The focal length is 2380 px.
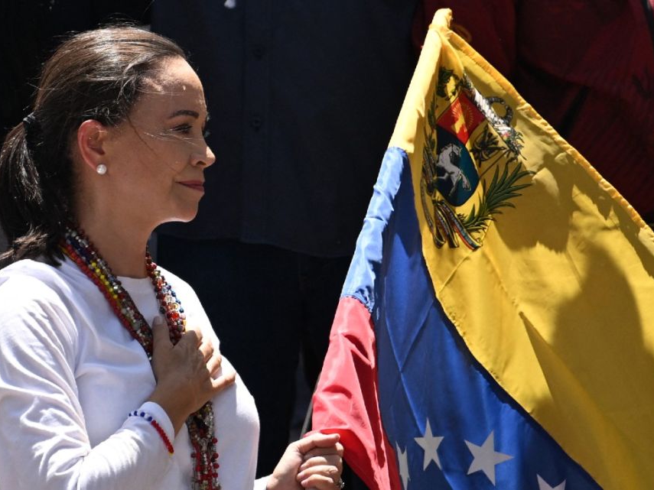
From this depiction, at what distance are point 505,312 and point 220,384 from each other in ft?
4.27

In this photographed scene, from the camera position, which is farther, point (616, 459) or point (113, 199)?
point (616, 459)

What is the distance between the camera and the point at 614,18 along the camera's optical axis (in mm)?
6461

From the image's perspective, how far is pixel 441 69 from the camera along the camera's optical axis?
19.5 ft

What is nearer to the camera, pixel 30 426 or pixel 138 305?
pixel 30 426

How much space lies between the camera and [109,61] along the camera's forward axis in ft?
14.9

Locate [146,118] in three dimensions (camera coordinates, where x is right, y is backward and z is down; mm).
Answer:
(-342, -4522, -239)

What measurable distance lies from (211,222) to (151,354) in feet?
7.38

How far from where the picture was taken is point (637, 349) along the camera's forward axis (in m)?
5.74

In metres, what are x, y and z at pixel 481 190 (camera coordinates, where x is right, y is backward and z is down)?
(0.38, -5.84, -0.13)

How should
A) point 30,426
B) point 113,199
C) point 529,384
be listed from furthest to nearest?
point 529,384 → point 113,199 → point 30,426

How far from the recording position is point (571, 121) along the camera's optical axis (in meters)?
6.56

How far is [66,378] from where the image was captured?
4.00m

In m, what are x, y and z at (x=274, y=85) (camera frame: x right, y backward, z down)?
(-0.15, -6.77, -0.45)

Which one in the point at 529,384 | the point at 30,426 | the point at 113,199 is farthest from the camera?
the point at 529,384

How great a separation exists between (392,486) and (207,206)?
6.71 ft

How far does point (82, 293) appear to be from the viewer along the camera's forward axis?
14.3 ft

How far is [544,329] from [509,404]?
0.30 meters

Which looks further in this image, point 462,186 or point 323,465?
point 462,186

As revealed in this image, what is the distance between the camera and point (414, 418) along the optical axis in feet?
16.6

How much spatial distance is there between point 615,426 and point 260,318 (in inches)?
54.1

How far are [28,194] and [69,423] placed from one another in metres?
0.70

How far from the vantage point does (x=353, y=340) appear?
4.68m
